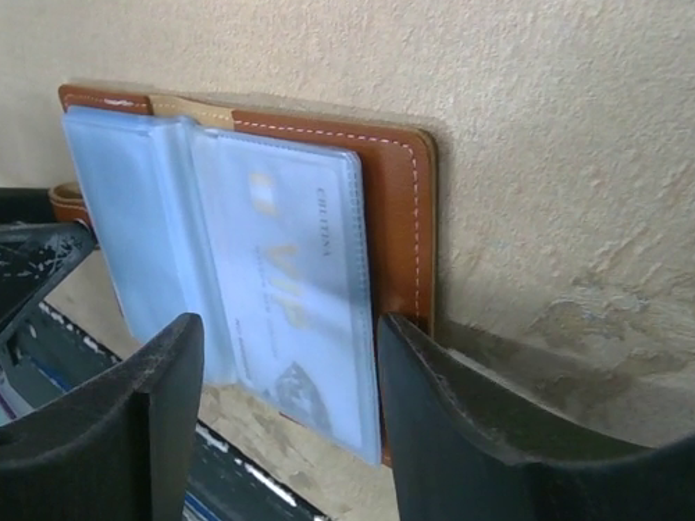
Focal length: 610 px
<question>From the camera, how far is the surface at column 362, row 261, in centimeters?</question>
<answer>Estimated at 14.2 centimeters.</answer>
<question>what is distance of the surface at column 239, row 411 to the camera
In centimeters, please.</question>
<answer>23.9 centimeters.</answer>
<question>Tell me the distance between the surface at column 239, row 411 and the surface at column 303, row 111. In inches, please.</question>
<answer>About 5.4 inches apart.</answer>
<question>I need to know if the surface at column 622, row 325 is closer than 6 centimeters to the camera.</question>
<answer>No.</answer>
